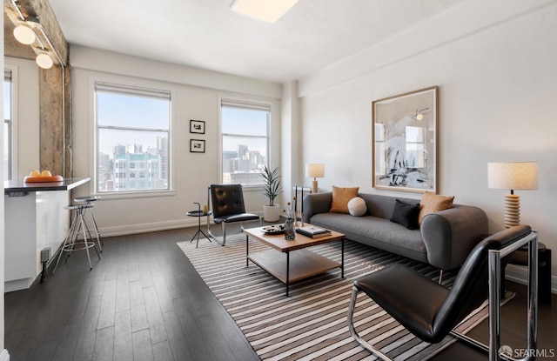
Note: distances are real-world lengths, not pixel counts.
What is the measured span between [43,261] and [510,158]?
16.0ft

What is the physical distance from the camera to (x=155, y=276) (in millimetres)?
2816

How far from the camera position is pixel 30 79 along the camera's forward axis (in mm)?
3883

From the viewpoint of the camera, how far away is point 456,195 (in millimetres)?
3191

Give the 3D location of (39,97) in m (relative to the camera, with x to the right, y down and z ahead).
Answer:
(-3.52, -1.22, 3.91)

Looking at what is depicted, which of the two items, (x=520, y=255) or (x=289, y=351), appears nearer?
(x=289, y=351)

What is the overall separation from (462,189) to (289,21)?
9.63 feet

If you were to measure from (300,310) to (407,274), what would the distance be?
0.88 metres

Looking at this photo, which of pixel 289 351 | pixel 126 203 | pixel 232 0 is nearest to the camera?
pixel 289 351

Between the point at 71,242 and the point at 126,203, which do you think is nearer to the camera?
the point at 71,242

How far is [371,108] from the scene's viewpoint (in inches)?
165

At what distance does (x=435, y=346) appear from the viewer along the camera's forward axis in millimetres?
1715

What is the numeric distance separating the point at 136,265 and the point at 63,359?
1.57 m

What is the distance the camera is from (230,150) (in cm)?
561

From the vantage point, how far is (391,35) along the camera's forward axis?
3.68 meters

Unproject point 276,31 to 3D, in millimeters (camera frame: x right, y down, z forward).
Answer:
(-30, -2021, 3605)

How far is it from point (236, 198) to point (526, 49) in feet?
13.1

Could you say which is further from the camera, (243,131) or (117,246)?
(243,131)

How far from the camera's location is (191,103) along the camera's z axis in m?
5.10

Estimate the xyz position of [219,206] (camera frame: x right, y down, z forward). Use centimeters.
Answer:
(-94, 42, 425)

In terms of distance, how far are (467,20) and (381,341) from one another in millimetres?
3382

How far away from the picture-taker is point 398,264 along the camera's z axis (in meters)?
2.00

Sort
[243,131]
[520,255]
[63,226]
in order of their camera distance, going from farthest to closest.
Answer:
[243,131], [63,226], [520,255]
